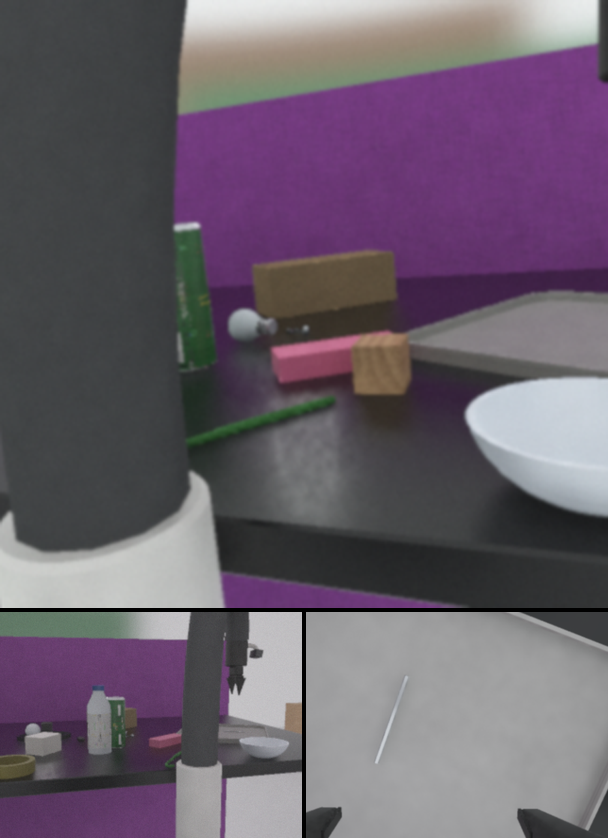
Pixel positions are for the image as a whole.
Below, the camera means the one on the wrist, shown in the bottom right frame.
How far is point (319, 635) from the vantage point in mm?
223

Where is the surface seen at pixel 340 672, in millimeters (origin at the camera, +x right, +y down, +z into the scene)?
(-83, -38, 229)

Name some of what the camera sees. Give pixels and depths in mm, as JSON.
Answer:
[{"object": "tray", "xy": [450, 736], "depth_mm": 243}]

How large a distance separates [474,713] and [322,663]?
0.114 metres

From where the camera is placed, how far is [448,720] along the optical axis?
240 millimetres

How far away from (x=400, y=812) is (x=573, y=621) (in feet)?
0.635

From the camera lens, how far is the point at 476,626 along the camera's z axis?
0.227 metres

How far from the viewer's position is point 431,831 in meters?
0.259

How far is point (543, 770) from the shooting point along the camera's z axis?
0.253m

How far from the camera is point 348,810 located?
252 mm

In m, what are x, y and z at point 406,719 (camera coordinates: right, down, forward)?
(-0.037, -0.004, 0.239)

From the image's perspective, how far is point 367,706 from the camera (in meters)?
0.235

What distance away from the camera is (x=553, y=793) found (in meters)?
0.257
